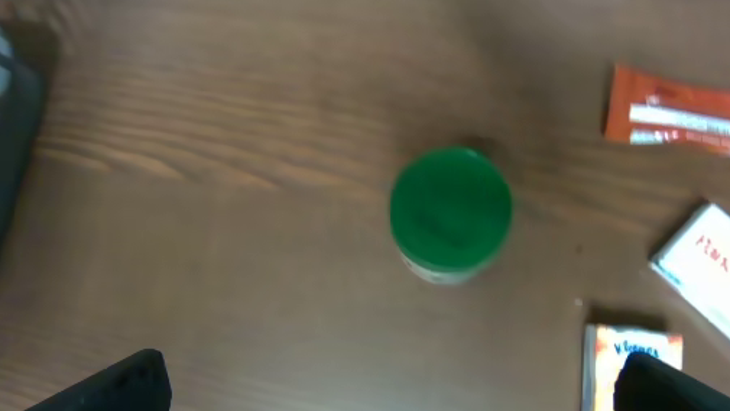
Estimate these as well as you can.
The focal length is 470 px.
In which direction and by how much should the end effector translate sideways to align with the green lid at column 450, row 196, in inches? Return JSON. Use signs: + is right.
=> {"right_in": 1.3}
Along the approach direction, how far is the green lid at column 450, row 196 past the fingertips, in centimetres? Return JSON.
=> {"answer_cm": 15.6}
